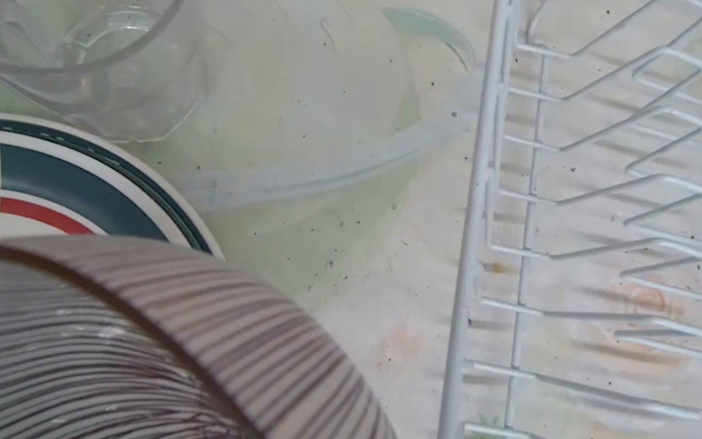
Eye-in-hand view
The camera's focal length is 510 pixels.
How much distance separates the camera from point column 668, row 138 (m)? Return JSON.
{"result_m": 0.281}
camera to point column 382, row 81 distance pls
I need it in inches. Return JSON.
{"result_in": 10.5}
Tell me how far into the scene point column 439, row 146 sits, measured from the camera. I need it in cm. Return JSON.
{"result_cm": 26.4}
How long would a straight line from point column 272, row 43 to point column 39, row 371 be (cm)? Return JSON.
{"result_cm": 18.6}
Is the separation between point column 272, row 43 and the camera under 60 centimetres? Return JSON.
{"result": true}
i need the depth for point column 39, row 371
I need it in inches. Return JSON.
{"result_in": 4.7}
